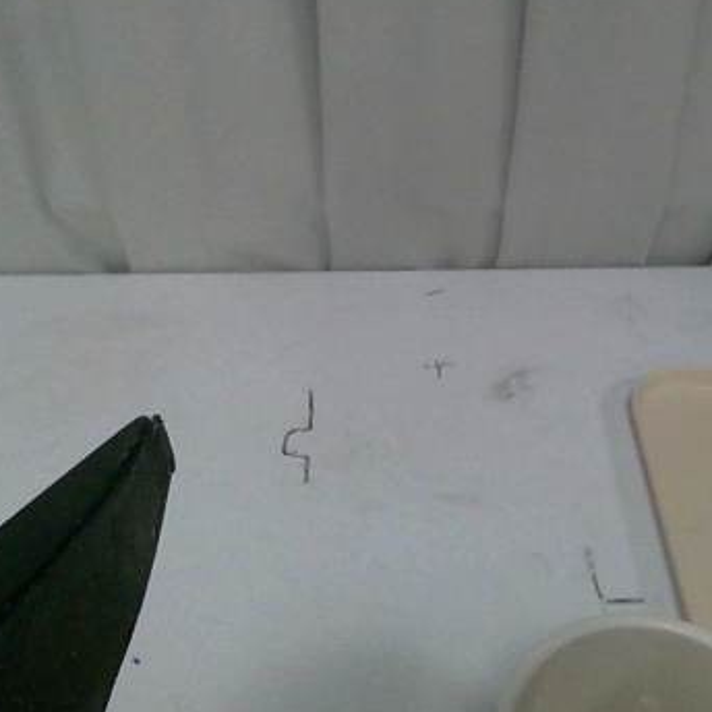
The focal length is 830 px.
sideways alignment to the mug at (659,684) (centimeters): 7.2 to the right
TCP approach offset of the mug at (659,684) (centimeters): 8.7
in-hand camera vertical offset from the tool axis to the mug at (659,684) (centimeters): 19.2 down
